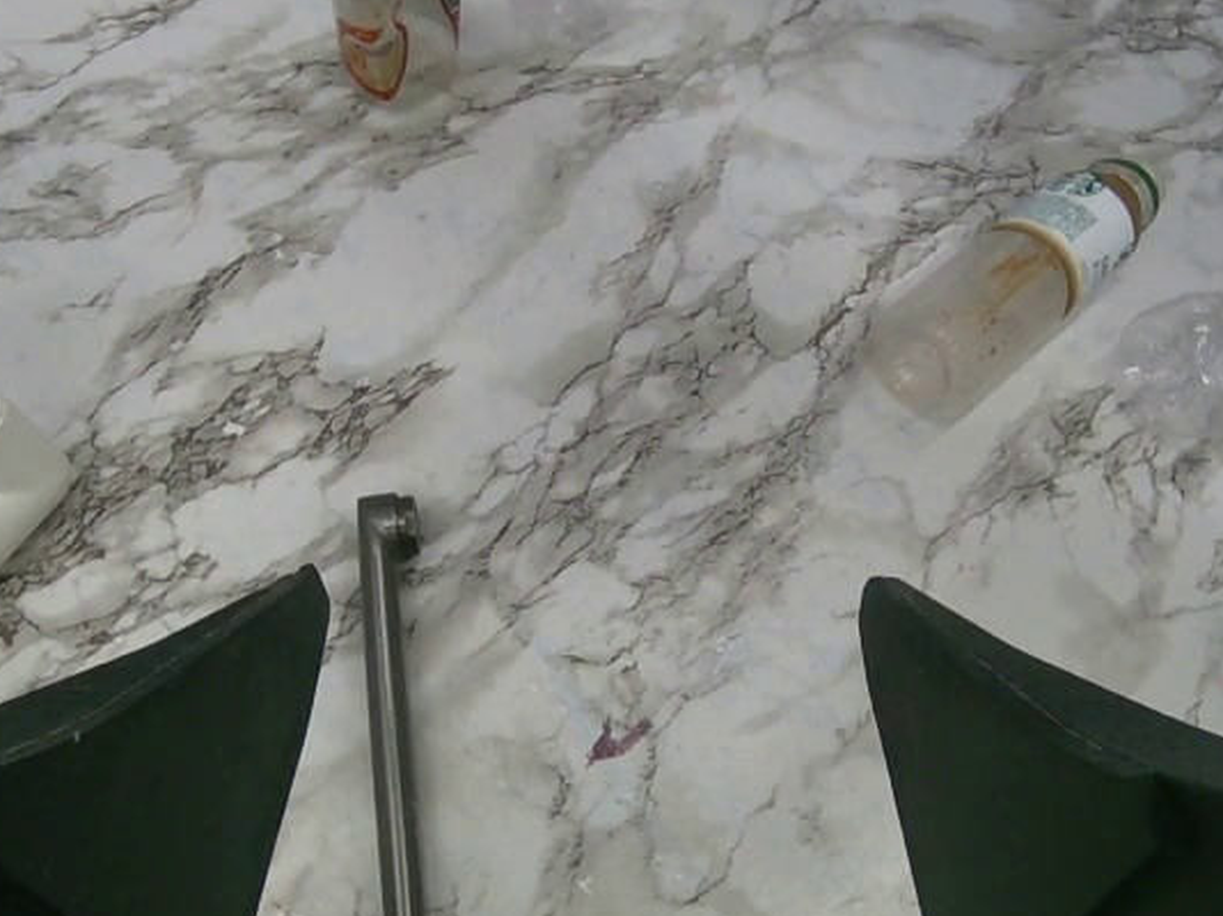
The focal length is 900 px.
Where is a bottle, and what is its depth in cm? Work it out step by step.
Position in the image: (958, 335)
Opposite edges: (980, 236), (1058, 326)
Size in pixels = sqrt((1058 - 980)^2 + (326 - 236)^2) = 119 px
Actual size ≈ 5.3 cm
Depth = focal length * actual size / size in pixels = 900 * 5.3 / 119 = 40.1 cm
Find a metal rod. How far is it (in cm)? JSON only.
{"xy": [388, 516], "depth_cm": 33.5}
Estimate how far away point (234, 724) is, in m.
0.12
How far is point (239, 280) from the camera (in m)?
0.39
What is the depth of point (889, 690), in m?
0.13
